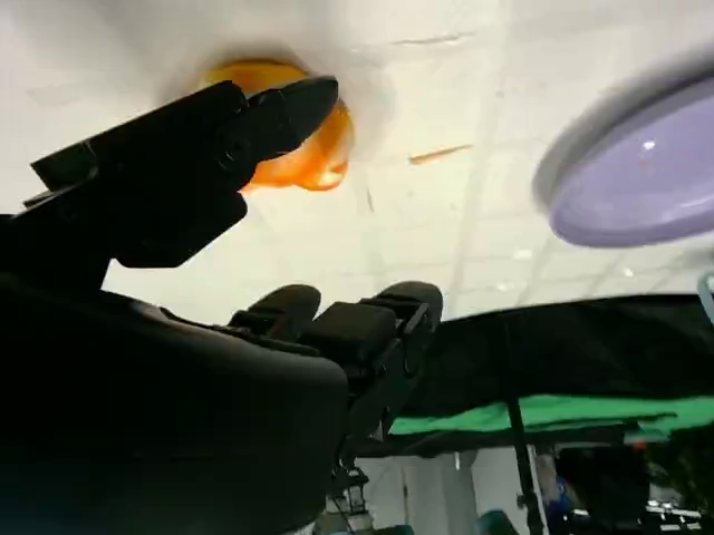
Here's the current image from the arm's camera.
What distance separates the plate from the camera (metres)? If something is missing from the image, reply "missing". The distance from the camera to the plate is 0.329 m.
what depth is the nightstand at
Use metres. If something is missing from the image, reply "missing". missing
